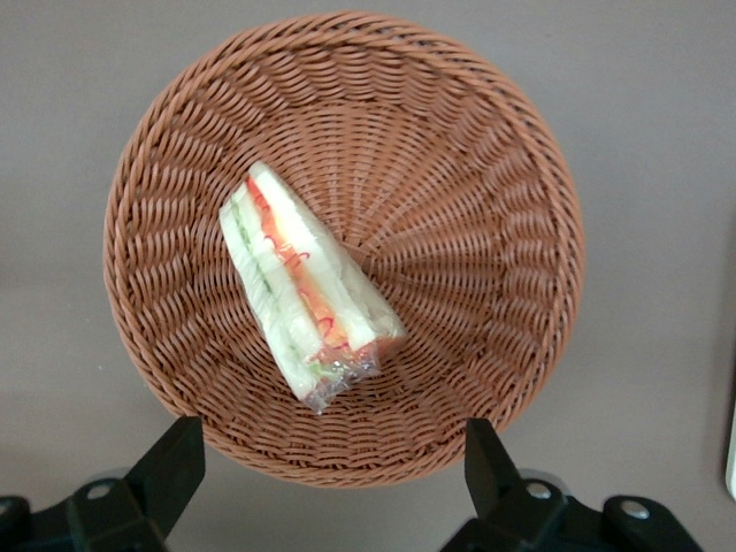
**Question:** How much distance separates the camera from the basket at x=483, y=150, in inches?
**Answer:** Somewhere near 11 inches.

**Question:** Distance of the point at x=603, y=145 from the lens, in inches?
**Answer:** Somewhere near 12 inches.

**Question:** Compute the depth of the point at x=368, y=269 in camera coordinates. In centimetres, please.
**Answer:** Its depth is about 31 centimetres.

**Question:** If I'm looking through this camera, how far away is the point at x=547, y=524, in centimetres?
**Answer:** 9 centimetres.

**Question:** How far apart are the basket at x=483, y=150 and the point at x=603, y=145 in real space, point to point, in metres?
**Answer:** It comes to 0.09 metres.

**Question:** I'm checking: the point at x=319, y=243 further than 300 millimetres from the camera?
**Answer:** No

